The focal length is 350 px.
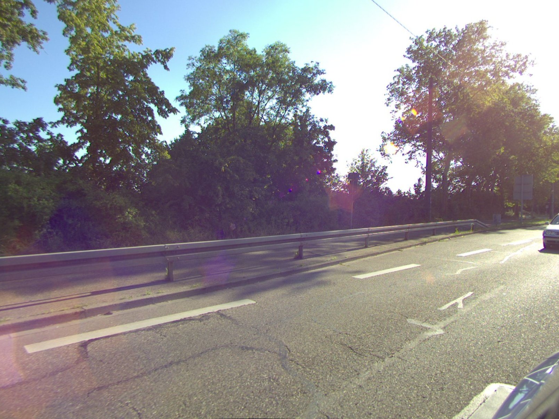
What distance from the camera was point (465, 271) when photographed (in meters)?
8.31

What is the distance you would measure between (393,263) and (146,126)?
1226 cm

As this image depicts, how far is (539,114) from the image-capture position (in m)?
47.2

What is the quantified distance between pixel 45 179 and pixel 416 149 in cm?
3066

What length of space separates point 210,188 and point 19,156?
5.99 metres

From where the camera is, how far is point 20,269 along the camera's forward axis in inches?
171

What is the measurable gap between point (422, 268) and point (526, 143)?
133 feet

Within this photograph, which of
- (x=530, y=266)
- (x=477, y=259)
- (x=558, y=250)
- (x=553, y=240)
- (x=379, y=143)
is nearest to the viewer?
(x=530, y=266)

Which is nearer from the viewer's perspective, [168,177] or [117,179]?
[168,177]

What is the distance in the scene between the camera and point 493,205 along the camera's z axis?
51.0 metres

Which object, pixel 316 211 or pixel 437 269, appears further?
pixel 316 211

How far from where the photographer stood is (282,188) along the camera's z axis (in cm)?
2198

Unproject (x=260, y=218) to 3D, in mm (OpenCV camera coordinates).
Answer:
(-762, 328, 13748)

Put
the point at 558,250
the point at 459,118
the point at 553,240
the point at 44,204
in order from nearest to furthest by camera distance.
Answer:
the point at 44,204
the point at 558,250
the point at 553,240
the point at 459,118

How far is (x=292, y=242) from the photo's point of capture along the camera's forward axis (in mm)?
8711

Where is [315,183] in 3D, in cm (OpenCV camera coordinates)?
(235, -168, 2327)

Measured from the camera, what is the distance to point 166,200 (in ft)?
39.0

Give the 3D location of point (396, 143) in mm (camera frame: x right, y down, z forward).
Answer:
(11824, -6427, 35966)

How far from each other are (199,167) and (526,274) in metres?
9.94

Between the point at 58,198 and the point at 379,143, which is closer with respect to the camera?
the point at 58,198

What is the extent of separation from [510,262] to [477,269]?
75.1 inches

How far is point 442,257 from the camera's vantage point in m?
10.5

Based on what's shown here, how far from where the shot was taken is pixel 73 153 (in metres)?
14.7
